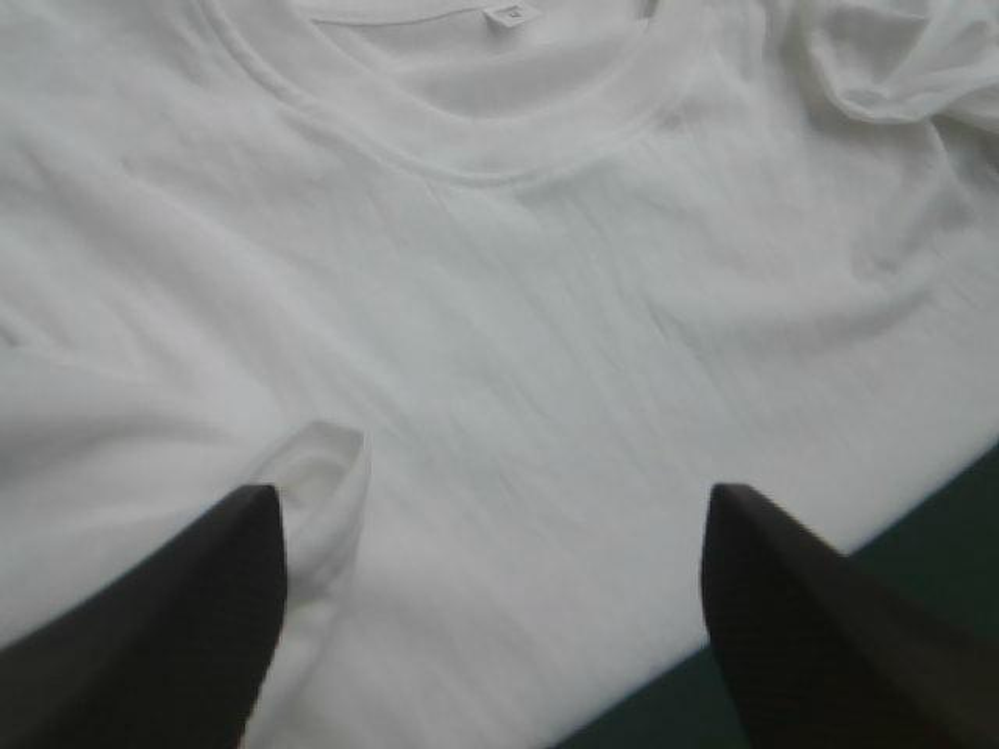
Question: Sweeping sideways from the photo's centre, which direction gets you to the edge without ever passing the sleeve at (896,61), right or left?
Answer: left

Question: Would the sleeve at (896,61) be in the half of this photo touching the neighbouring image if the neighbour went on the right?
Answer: yes

